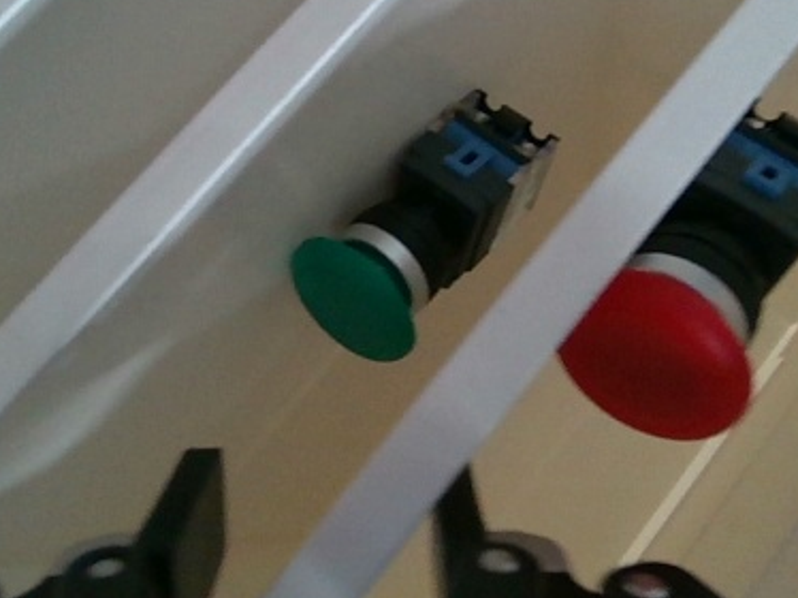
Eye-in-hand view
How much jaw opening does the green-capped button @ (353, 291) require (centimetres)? 3.9 cm
